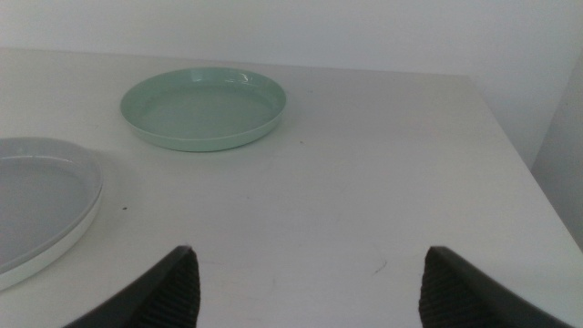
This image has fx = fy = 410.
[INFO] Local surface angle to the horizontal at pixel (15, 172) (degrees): 1
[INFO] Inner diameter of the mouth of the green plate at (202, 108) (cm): 16.9
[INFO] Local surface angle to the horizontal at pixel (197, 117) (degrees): 0
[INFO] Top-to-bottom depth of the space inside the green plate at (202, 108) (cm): 1.8
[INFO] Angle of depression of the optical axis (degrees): 35
